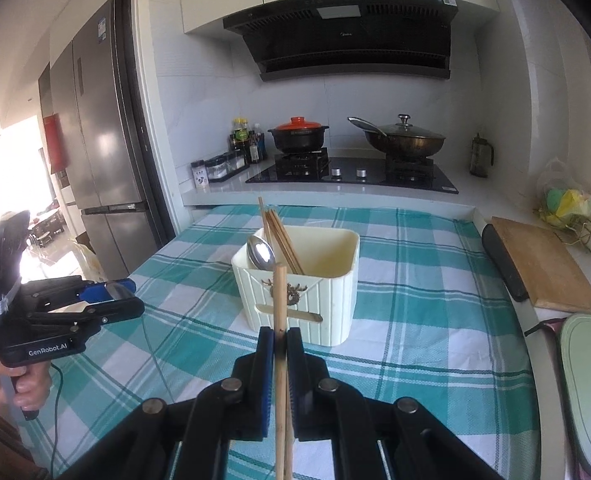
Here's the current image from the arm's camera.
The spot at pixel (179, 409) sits 62 millimetres from the camera.
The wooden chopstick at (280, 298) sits 136 millimetres from the camera.
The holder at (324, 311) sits 310 millimetres from the camera.
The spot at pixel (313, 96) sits 1139 millimetres from the camera.
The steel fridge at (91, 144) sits 910 millimetres from the camera.
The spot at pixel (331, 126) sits 1189 millimetres from the camera.
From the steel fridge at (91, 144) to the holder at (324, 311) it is 1336 millimetres.
